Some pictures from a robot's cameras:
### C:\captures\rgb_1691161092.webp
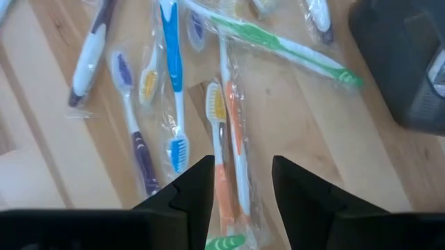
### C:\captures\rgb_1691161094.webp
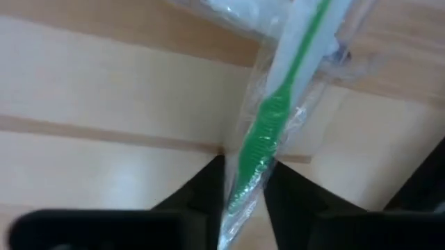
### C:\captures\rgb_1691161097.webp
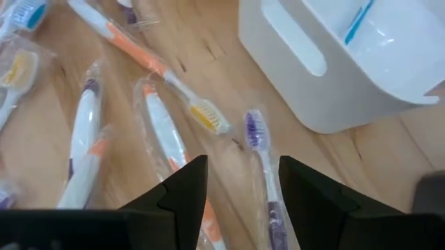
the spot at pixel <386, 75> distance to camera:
18.6 centimetres.
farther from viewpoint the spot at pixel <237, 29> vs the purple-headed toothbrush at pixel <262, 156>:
The spot at pixel <237, 29>.
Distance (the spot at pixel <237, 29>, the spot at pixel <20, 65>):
16.7 centimetres.
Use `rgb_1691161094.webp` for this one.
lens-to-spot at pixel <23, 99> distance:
8.0 centimetres.
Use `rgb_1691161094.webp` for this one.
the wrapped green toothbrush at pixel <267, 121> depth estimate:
8.0 centimetres.
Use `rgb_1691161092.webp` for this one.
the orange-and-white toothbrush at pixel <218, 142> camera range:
18.6 centimetres.
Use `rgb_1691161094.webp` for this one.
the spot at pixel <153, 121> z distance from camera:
9.2 centimetres.
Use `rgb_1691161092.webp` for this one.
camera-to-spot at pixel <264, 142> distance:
18.7 centimetres.
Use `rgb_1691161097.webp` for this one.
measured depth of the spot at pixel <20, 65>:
16.2 centimetres.
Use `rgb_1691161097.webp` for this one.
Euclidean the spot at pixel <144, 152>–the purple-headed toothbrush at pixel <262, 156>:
8.3 centimetres.
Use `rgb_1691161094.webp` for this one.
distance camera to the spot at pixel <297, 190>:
7.0 centimetres.
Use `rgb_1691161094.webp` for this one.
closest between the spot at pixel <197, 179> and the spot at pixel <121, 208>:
The spot at pixel <197, 179>.
